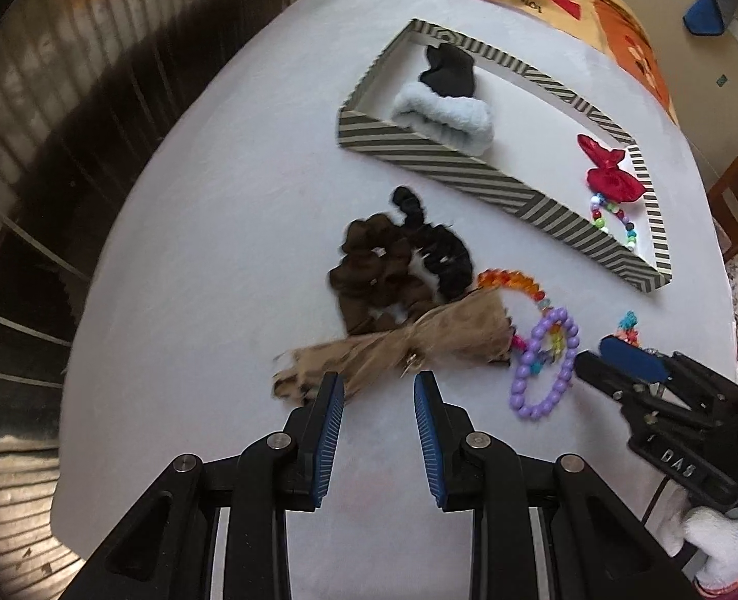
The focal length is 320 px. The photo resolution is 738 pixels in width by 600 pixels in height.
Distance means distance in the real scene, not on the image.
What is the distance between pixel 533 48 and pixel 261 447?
20.61 inches

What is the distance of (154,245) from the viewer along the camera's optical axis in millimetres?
173

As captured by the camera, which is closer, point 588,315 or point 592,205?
point 588,315

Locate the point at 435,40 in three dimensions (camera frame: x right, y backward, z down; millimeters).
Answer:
(76, -276, -308)

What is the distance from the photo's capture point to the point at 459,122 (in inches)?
7.73

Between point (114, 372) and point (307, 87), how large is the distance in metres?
0.27

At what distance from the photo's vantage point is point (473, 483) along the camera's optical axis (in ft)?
0.21

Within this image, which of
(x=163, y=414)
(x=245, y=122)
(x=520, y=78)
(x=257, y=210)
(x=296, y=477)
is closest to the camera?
(x=296, y=477)

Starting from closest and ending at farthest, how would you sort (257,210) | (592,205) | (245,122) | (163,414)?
1. (163,414)
2. (257,210)
3. (245,122)
4. (592,205)

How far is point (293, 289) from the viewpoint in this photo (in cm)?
18.0

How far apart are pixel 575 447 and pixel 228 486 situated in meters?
0.23

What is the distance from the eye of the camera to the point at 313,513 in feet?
0.47

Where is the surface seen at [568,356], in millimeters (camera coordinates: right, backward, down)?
(143, -193, 41)

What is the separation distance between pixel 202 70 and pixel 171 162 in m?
0.27

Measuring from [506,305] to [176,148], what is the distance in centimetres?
27.6

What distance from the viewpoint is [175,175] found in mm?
189

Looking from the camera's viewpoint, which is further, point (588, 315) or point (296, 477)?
point (588, 315)

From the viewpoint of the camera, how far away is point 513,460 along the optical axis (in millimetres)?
66

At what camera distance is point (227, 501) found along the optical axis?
2.55 inches

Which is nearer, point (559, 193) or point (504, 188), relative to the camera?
point (504, 188)

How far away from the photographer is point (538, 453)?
6.80 inches

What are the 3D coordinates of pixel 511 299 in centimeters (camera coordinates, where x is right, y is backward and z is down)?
(9.8, -20.1, 0.0)

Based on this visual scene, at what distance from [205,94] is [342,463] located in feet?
1.03
